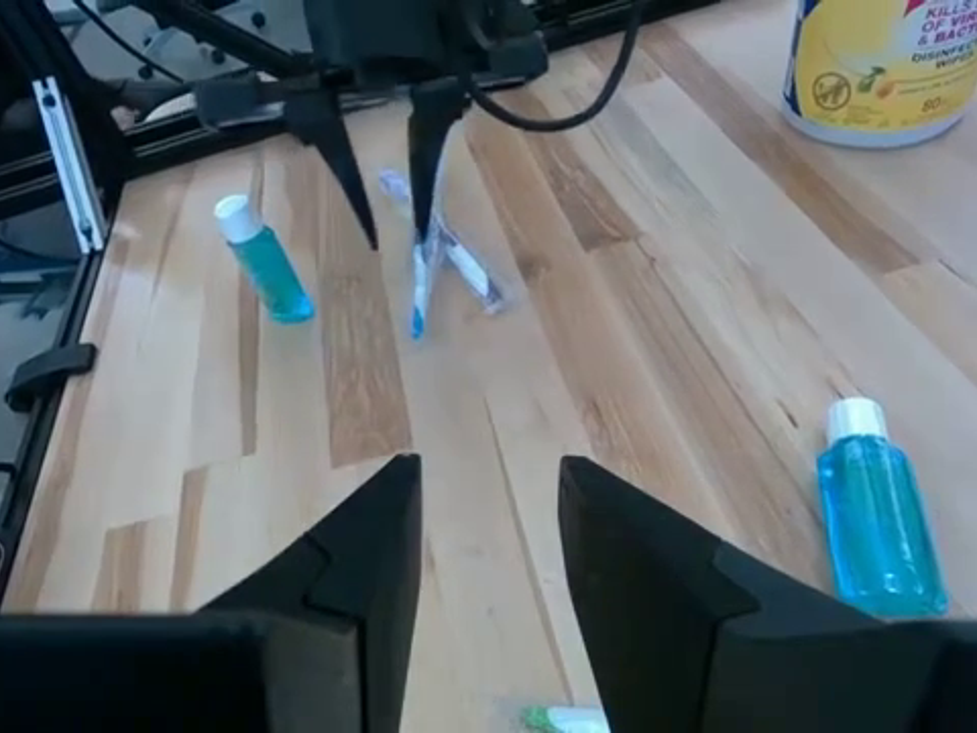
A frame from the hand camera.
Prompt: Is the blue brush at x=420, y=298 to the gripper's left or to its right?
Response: left

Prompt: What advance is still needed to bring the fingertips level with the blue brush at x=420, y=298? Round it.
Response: 0.31 m.

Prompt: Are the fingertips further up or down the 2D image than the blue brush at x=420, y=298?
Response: Down.

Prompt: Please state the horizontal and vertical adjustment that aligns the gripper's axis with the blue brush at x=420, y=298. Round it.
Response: Left 0.02 m; down 0.05 m.

